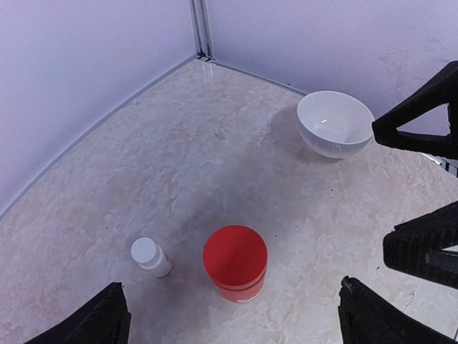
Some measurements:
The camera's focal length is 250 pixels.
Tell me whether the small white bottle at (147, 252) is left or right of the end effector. left
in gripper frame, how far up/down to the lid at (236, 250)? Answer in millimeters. down: 51
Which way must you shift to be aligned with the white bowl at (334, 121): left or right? right
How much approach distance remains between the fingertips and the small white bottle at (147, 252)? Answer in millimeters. 122
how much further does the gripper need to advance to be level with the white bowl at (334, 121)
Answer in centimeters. 30.6
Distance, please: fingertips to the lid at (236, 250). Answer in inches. 3.8
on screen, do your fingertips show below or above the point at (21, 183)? below
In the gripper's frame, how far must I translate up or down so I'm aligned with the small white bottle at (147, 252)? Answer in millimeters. down: 96
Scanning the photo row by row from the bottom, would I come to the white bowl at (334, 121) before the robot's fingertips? no
